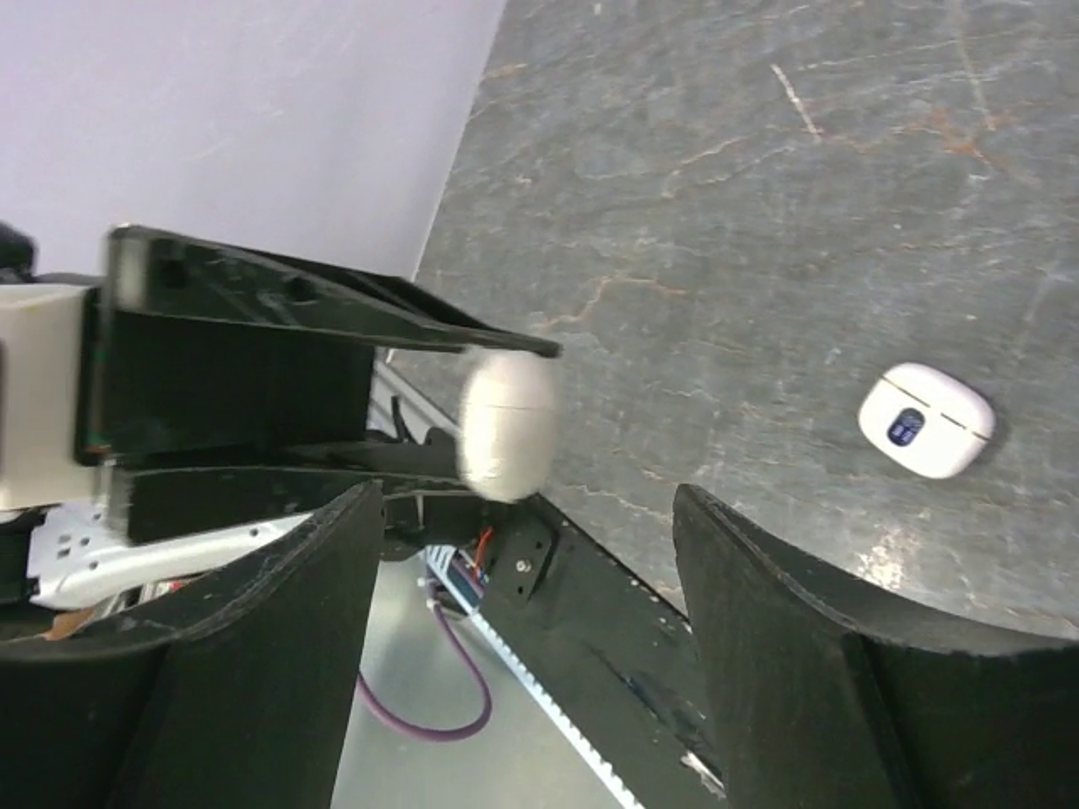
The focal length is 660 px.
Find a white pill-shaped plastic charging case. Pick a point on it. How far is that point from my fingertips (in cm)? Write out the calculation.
Where the fingertips would meet: at (527, 498), depth ≈ 14.9 cm
White pill-shaped plastic charging case: at (919, 413), depth ≈ 30.0 cm
Ahead = object depth − fingertip depth = 30.0 − 14.9 = 15.1 cm
Right of the fingertips ≈ 17.8 cm
Down from the fingertips ≈ -1.7 cm
Distance = √(ahead² + right² + down²) = √(15.1² + 17.8² + (-1.7)²) = 23.4 cm
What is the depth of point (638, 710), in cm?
41.9
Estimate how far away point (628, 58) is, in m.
0.508
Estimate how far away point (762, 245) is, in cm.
40.0
